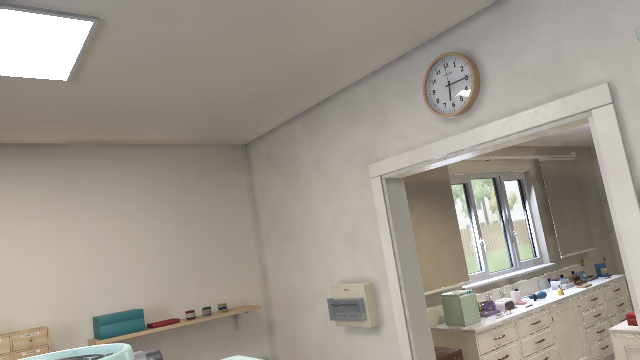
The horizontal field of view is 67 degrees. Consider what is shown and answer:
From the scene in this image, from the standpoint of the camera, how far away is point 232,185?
3798 mm

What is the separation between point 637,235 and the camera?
5.501 ft

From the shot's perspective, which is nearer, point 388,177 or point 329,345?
point 388,177

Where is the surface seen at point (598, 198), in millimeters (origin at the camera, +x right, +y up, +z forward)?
(4216, -280, 7353)

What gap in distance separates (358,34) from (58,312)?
2.40m

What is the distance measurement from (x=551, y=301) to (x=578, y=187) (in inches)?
94.64

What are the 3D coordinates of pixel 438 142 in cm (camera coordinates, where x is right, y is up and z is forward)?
(57.3, 18.1, 234.9)

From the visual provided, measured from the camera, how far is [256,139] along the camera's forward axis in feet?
12.45

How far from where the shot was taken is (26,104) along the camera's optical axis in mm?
2413

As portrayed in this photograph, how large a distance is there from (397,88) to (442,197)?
2675mm

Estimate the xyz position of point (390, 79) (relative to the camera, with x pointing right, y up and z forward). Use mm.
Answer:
(379, 541, 2614)

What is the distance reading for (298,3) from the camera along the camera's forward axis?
1.85 metres

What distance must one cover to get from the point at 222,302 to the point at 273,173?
1015mm

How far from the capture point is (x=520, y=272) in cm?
570.5

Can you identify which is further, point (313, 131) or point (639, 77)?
point (313, 131)

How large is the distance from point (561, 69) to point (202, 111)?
1.96 metres

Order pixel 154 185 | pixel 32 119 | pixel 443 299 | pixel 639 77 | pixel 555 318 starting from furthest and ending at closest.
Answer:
pixel 555 318 → pixel 443 299 → pixel 154 185 → pixel 32 119 → pixel 639 77

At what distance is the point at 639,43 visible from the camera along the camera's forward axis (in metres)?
1.67

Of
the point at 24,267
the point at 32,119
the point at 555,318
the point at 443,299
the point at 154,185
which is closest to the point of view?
the point at 32,119

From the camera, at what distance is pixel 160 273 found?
333.7cm

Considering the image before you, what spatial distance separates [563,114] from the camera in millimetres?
1863

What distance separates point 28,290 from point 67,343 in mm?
393

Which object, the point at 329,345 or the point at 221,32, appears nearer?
the point at 221,32
